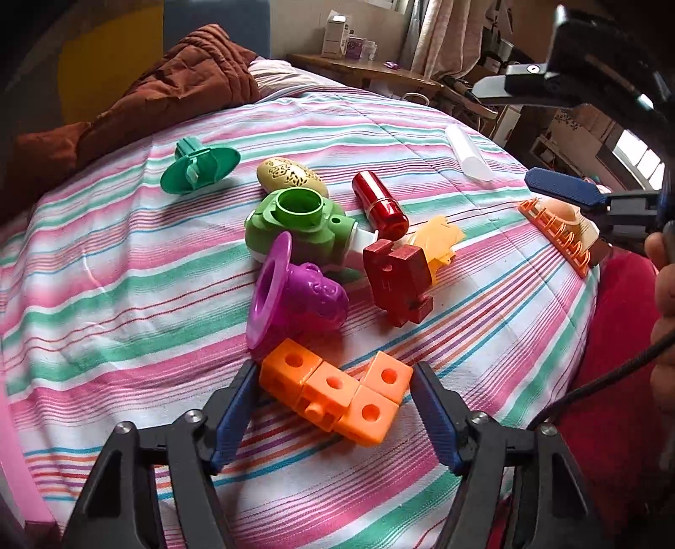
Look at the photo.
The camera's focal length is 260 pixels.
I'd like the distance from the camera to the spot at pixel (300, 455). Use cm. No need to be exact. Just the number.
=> 10
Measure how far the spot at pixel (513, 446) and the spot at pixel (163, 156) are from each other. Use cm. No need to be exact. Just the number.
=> 37
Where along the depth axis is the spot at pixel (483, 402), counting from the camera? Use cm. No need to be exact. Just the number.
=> 13
